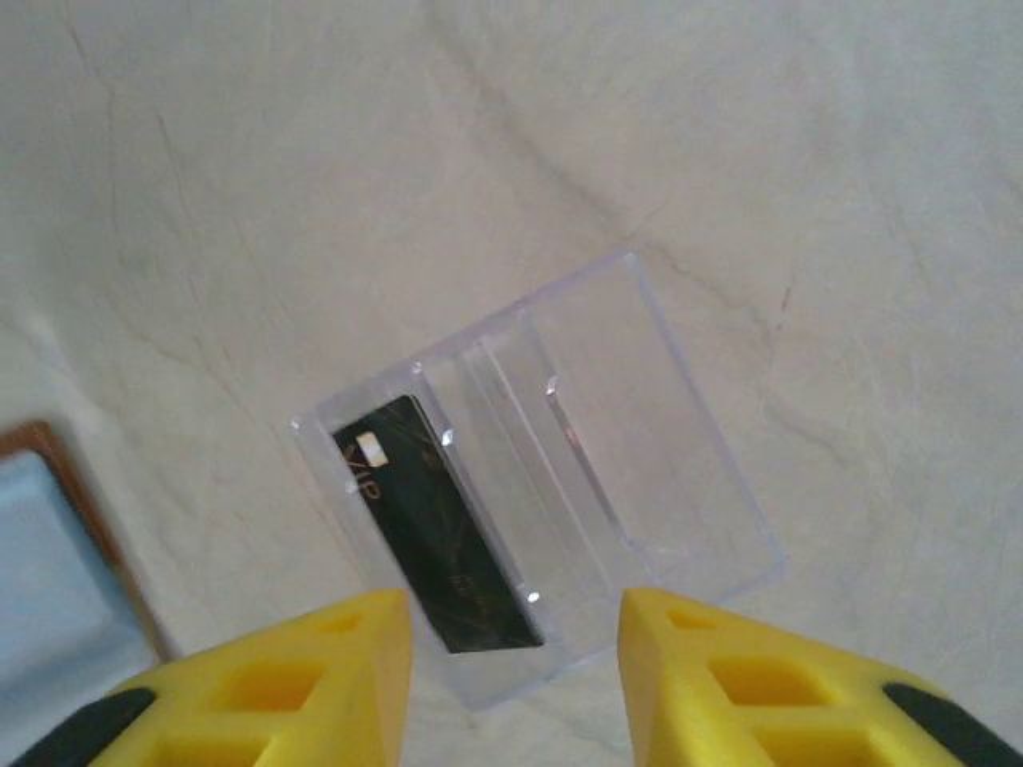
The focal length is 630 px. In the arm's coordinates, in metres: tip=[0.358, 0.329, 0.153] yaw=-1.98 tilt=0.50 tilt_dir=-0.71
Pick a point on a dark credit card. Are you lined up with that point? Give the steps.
Dark credit card: pixel (440, 520)
Where the gripper would land: (462, 508)
Error right in the picture ≈ -0.006 m
Error up in the picture ≈ -0.004 m
Picture right, in the arm's axes = (cos(yaw), sin(yaw)) = (cos(-1.98), sin(-1.98)) = (-0.398, -0.917)
Picture up, in the arm's axes = (-sin(yaw), cos(yaw)) = (0.917, -0.398)
Move = error right × picture right + error up × picture up = -0.006 × (-0.398, -0.917) + (-0.004) × (0.917, -0.398) = (-0.001, 0.007) m
New position = tip + move = (0.358, 0.329) + (-0.001, 0.007) = (0.357, 0.336) m
Length of the move = √((-0.001)² + 0.007²) = 0.007 m
Lined up (within 0.02 m)? 0.007 < 0.02, so yes
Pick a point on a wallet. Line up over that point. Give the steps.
Wallet: pixel (48, 560)
Where the gripper would land: (462, 508)
Error right in the picture ≈ -0.133 m
Error up in the picture ≈ -0.017 m
Picture right, in the arm's axes = (cos(yaw), sin(yaw)) = (cos(-1.98), sin(-1.98)) = (-0.398, -0.917)
Picture up, in the arm's axes = (-sin(yaw), cos(yaw)) = (0.917, -0.398)
Move = error right × picture right + error up × picture up = -0.133 × (-0.398, -0.917) + (-0.017) × (0.917, -0.398) = (0.037, 0.129) m
New position = tip + move = (0.358, 0.329) + (0.037, 0.129) = (0.395, 0.458) m
Length of the move = √(0.037² + 0.129²) = 0.134 m
Lined up before the move (within 0.02 m)? 0.134 ≥ 0.02, so no
